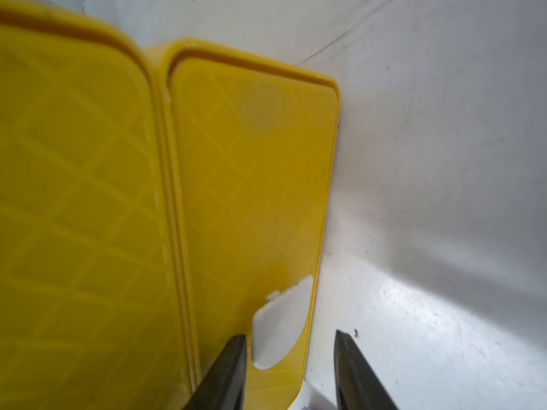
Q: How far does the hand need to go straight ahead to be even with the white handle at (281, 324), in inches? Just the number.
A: 0.6
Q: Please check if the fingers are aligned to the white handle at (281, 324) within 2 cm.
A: Yes
